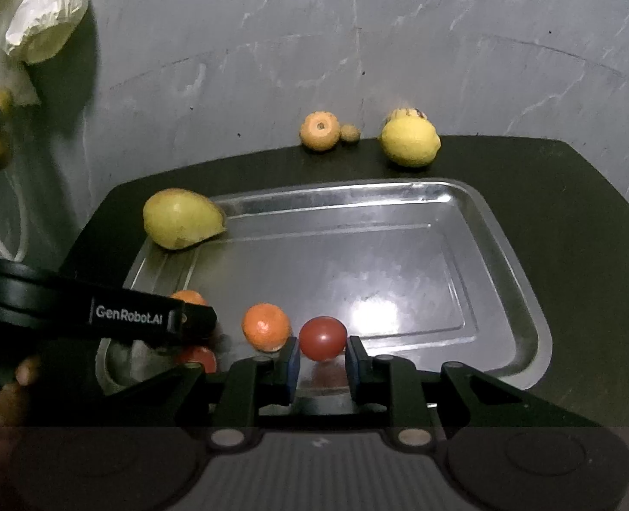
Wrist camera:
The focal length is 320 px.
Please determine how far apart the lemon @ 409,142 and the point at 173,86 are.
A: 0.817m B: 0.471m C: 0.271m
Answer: C
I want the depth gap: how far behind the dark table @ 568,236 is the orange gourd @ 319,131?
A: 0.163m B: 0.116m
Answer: B
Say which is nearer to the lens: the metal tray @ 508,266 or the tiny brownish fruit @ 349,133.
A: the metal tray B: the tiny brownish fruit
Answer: A
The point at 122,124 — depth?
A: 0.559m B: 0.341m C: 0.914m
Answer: B
